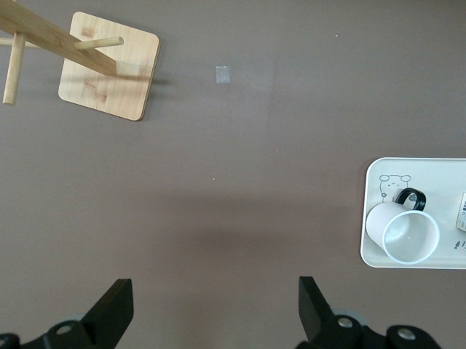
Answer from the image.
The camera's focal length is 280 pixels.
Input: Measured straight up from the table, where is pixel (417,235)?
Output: About 0.047 meters.
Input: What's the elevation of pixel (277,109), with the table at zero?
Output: About 0.000 meters.
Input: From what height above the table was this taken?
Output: About 0.540 meters.
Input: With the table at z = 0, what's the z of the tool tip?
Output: About 0.386 meters.
